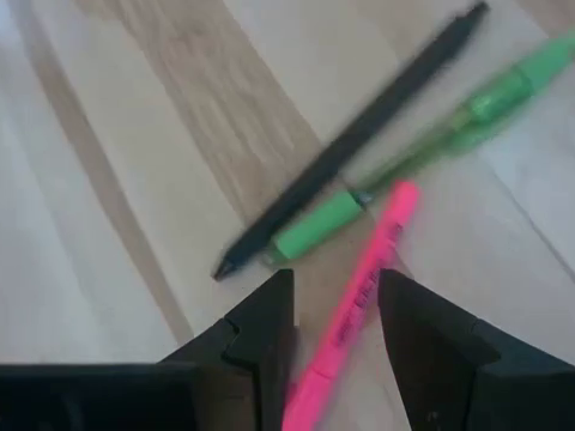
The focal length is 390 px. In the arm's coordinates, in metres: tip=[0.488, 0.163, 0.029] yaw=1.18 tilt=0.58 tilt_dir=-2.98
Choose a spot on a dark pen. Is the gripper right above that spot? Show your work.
Dark pen: pixel (349, 143)
Going straight down, the gripper lands at: (359, 280)
Error right in the image: about -0.004 m
Error up in the image: about 0.052 m
Image right, in the arm's axes = (cos(yaw), sin(yaw)) = (cos(1.18), sin(1.18)) = (0.381, 0.925)
Image up, in the arm's axes = (-sin(yaw), cos(yaw)) = (-0.925, 0.381)
Move = error right * image right + error up * image up = -0.004 * (0.381, 0.925) + 0.052 * (-0.925, 0.381) = (-0.050, 0.016) m
Goal = tip + move = (0.488, 0.163) + (-0.050, 0.016) = (0.438, 0.179) m
Distance to move = sqrt((-0.050)^2 + 0.016^2) = 0.052 m
Lined up (within 0.02 m)? 0.052 >= 0.02, so no
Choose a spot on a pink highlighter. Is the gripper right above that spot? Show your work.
Pink highlighter: pixel (353, 298)
Going straight down, the gripper lands at: (359, 280)
Error right in the image: about -0.003 m
Error up in the image: about -0.007 m
Image right, in the arm's axes = (cos(yaw), sin(yaw)) = (cos(1.18), sin(1.18)) = (0.381, 0.925)
Image up, in the arm's axes = (-sin(yaw), cos(yaw)) = (-0.925, 0.381)
Move = error right * image right + error up * image up = -0.003 * (0.381, 0.925) + (-0.007) * (-0.925, 0.381) = (0.005, -0.005) m
Goal = tip + move = (0.488, 0.163) + (0.005, -0.005) = (0.493, 0.158) m
Distance to move = sqrt(0.005^2 + (-0.005)^2) = 0.007 m
Lined up (within 0.02 m)? 0.007 < 0.02, so yes
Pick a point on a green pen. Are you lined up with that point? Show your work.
Green pen: pixel (457, 120)
Going straight down, the gripper lands at: (359, 280)
Error right in the image: about 0.035 m
Error up in the image: about 0.057 m
Image right, in the arm's axes = (cos(yaw), sin(yaw)) = (cos(1.18), sin(1.18)) = (0.381, 0.925)
Image up, in the arm's axes = (-sin(yaw), cos(yaw)) = (-0.925, 0.381)
Move = error right * image right + error up * image up = 0.035 * (0.381, 0.925) + 0.057 * (-0.925, 0.381) = (-0.039, 0.054) m
Goal = tip + move = (0.488, 0.163) + (-0.039, 0.054) = (0.449, 0.217) m
Distance to move = sqrt((-0.039)^2 + 0.054^2) = 0.067 m
Lined up (within 0.02 m)? 0.067 >= 0.02, so no
